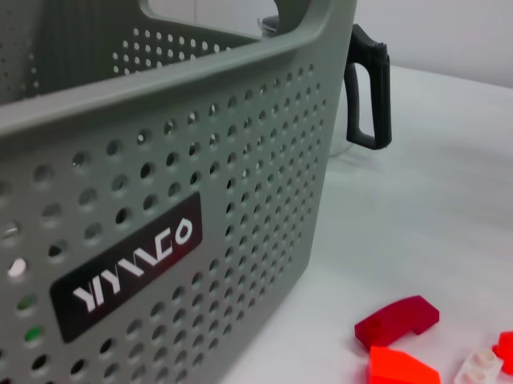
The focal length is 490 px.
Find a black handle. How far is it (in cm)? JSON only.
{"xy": [367, 52], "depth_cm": 41.1}
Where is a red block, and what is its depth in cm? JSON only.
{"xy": [412, 314], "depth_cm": 27.1}
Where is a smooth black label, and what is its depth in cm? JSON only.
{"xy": [91, 291], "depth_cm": 13.5}
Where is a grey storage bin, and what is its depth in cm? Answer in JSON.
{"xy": [161, 188], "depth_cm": 14.6}
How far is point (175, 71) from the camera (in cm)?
13.0
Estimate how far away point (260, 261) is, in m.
0.223
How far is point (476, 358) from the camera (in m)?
0.248
